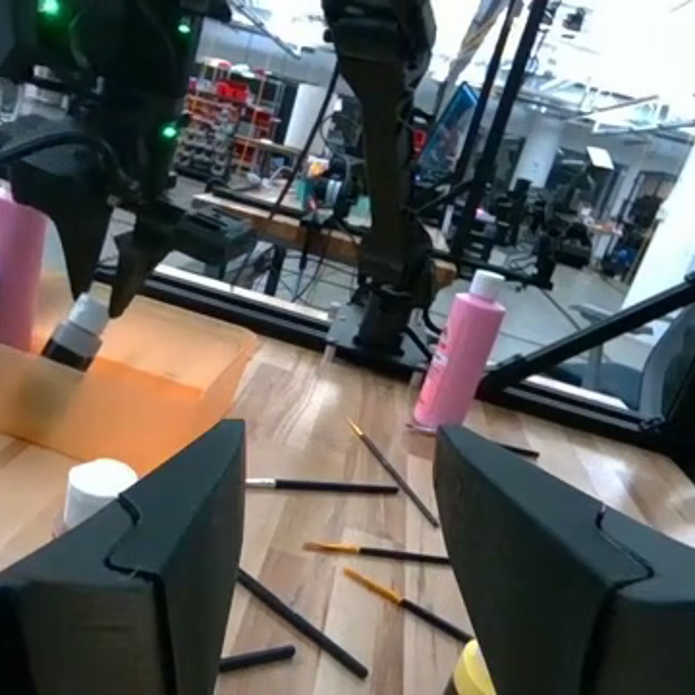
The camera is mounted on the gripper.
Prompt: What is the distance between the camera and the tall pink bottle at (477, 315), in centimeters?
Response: 57.8 cm.

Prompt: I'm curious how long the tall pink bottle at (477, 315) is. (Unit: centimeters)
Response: 15.9 cm.

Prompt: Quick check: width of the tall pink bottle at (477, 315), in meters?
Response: 0.045 m.

